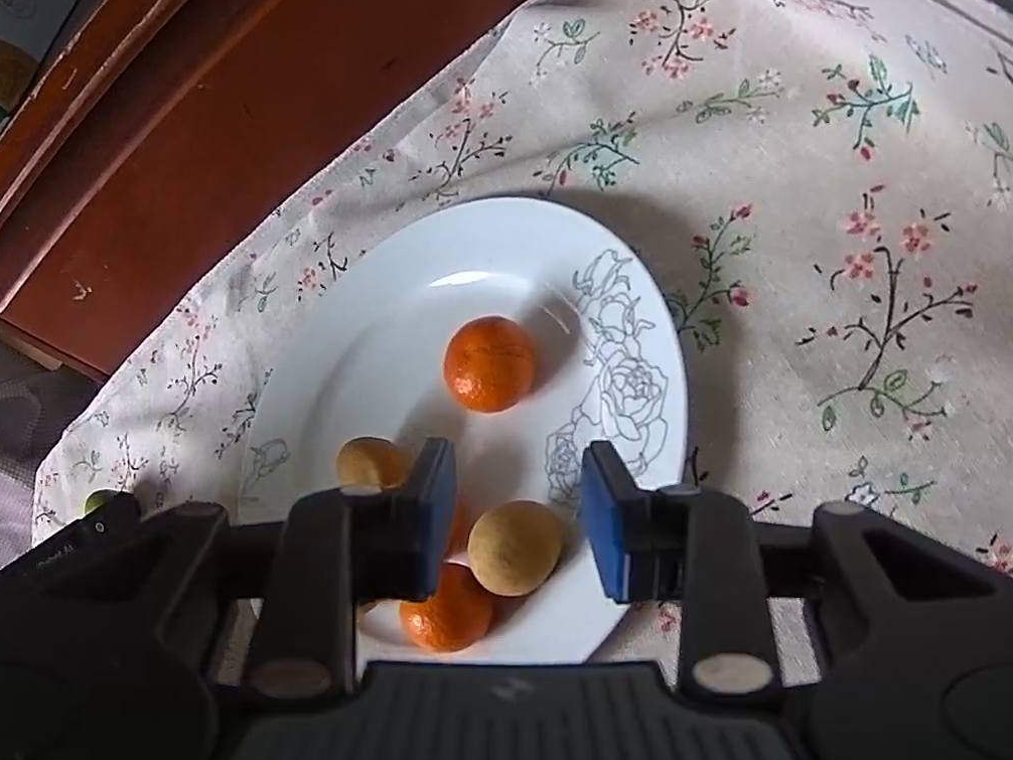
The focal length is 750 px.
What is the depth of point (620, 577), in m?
0.099
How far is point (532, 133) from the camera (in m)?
0.331
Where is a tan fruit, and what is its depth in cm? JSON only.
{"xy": [517, 549], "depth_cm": 21.0}
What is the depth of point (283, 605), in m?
0.068
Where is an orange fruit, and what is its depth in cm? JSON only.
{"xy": [488, 362], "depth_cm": 24.7}
